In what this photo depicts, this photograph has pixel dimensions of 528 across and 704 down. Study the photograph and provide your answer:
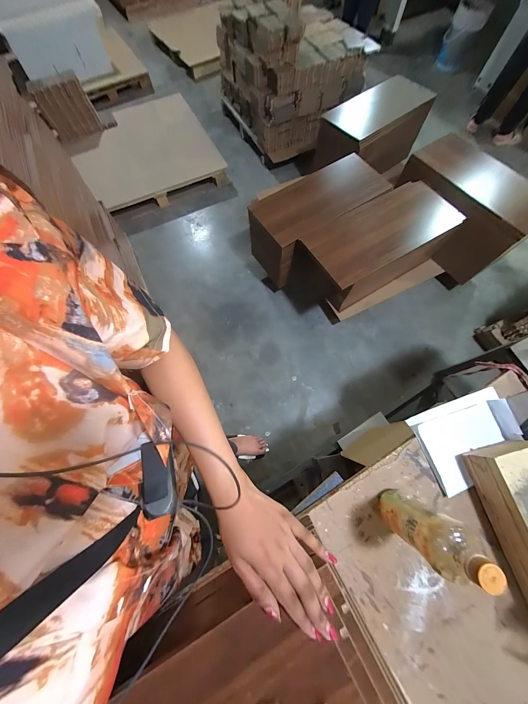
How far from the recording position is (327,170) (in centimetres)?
134.6

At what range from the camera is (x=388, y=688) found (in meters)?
0.285

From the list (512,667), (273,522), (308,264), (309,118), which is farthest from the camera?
(309,118)

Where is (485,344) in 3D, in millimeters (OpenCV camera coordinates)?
(1362, -45, 1474)

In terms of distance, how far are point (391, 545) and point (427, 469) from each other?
157mm

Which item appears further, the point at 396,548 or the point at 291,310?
the point at 291,310

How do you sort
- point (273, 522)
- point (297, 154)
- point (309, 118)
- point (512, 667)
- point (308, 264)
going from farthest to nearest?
point (297, 154) > point (309, 118) > point (308, 264) > point (512, 667) > point (273, 522)

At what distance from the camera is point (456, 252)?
143.5cm

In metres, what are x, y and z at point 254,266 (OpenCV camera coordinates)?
(-0.068, -0.593, 1.662)

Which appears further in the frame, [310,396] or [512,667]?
[310,396]

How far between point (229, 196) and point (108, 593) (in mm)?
2331

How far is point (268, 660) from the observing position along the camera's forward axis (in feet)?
0.867

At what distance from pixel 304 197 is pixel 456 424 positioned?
4.166 ft

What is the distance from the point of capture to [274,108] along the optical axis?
168.1cm

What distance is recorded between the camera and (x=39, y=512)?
0.422ft

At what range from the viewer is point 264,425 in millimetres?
1328

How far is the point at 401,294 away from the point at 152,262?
171.0 cm

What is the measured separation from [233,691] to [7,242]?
456mm

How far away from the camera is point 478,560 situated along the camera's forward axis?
275 mm

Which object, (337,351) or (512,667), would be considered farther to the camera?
(337,351)

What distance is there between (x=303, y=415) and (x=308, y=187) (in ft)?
4.119

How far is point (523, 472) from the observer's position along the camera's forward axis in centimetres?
41.4

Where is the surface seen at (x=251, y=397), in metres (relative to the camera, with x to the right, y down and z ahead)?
(-0.069, 0.258, 1.361)
